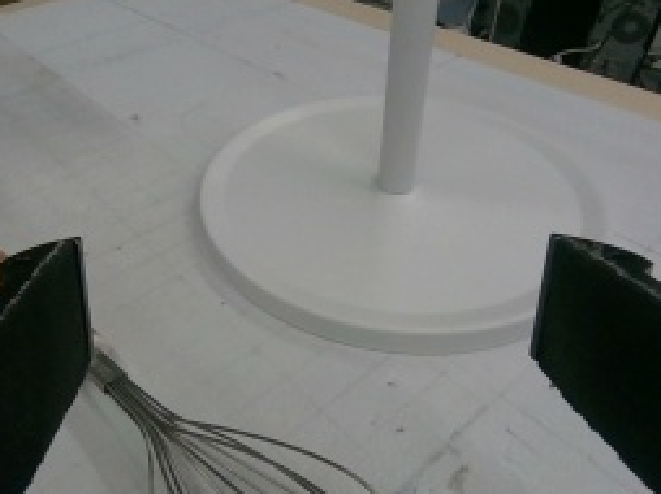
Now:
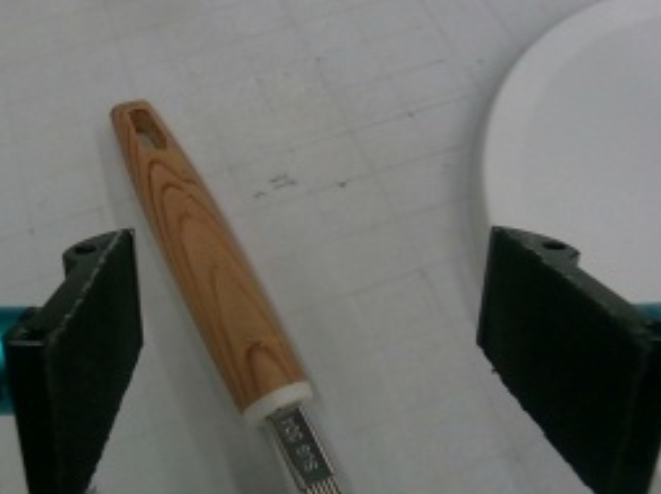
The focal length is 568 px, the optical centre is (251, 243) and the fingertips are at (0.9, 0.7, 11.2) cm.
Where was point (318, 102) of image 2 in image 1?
[96, 210]
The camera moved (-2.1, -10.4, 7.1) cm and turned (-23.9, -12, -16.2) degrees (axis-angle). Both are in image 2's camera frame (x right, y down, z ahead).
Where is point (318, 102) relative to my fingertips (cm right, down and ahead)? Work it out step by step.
Same point in image 1: (96, 210)
Lens distortion: small
Corrected for the turn = (96, 210) rotated by (23.9, 12, 16.2) degrees = (259, -72)
Shift in y = -72 - 102 = -174 px
Pixels from centre = -72 - 243 = -315 px
Depth = (focal length · move down - pixels from centre · move ahead) / shift = (568 · (-10.4) - (-315) · 7.1) / (-174) = (-5907.2 - (-2236.5)) / (-174) = -3670.7 / (-174) = 21.1 cm
Right of the camera = (x - centre x) · depth / focal length = (318 - 251) · 21.1 / 568 = 2.5 cm
Down from the camera = (y - centre y) · depth / focal length = (102 - 243) · 21.1 / 568 = -5.2 cm
Offset = (right, down, depth) - fingertips = (2.5, -5.2, 21.1) - (0.9, 0.7, 11.2) = (1.6, -5.9, 9.9) cm
Would closing now pinch that exact spot? no
